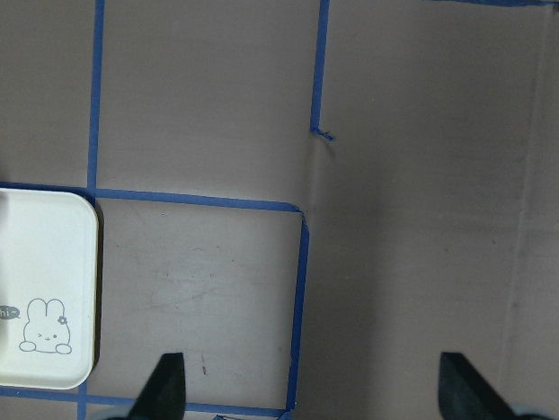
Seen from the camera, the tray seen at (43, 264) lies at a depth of 46.9 cm.
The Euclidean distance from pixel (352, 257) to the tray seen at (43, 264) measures 34.7 cm.
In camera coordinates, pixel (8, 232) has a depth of 46.7 cm.
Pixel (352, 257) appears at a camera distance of 46.8 cm.
